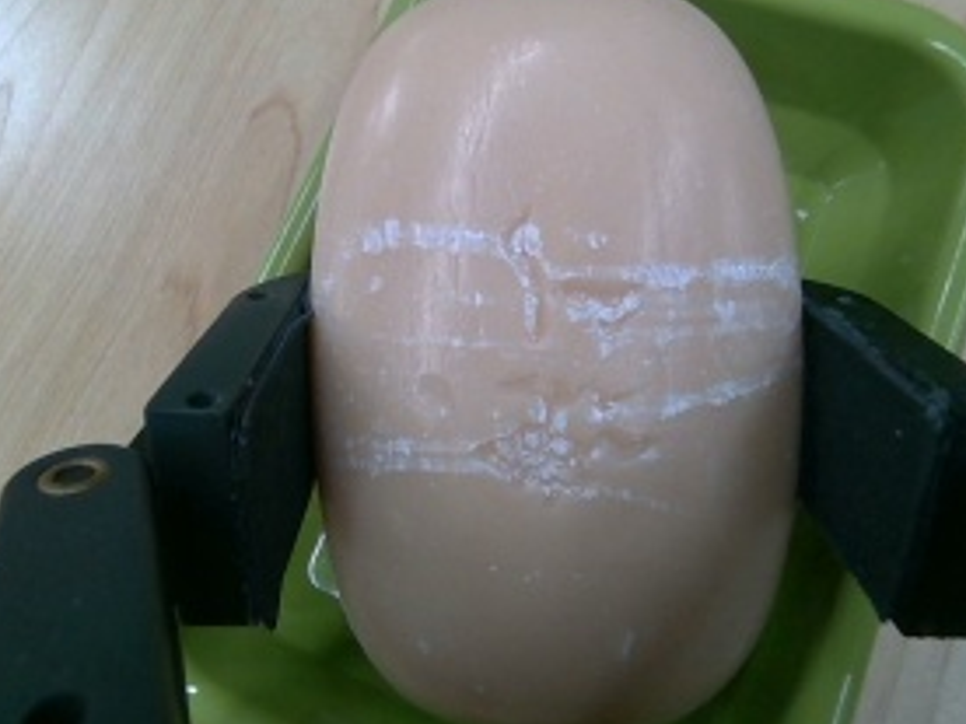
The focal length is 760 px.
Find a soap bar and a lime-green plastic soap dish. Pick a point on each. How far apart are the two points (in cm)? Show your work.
Soap bar: pixel (554, 278), depth ~ 7.7 cm
Lime-green plastic soap dish: pixel (887, 96), depth ~ 11.3 cm
Offset in the image plane ~ 6.2 cm
Depth offset = 11.3 - 7.7 = 3.6 cm
Total distance = sqrt(offset in the image plane**2 + depth offset**2) = sqrt(6.2**2 + 3.6**2) = 7.2 cm
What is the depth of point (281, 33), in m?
0.165
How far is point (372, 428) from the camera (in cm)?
8.2
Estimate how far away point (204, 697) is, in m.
0.091
